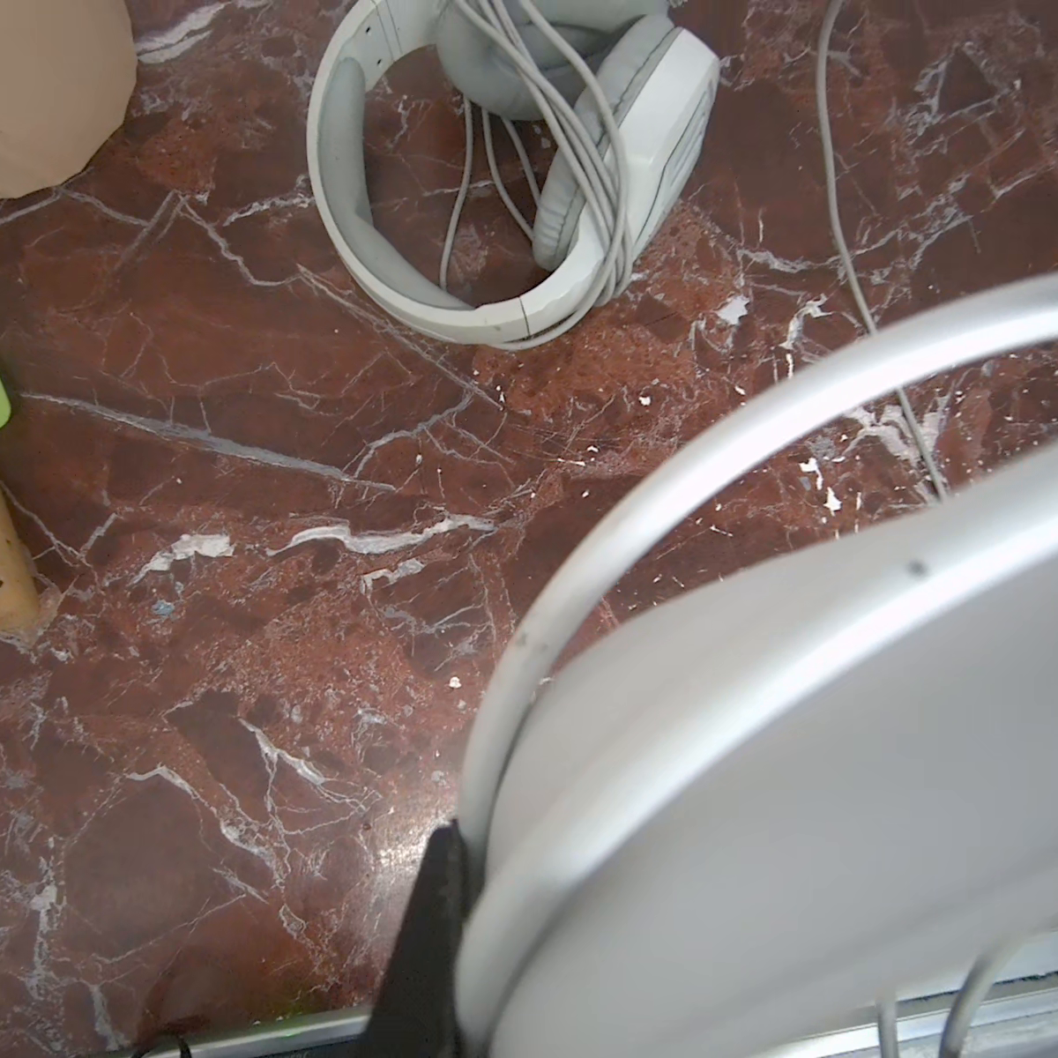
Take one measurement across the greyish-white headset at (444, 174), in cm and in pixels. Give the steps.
Real span: about 18.9 cm
Edges: (310, 174), (689, 174)
Apparent span = 689 - 310 = 379 px
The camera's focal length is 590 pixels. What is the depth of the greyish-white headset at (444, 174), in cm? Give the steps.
Distance from the camera = focal length * real span / apparent span = 590 * 18.9 / 379 = 29.4 cm
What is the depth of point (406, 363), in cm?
34.5
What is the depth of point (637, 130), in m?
0.262
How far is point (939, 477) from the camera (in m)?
0.366
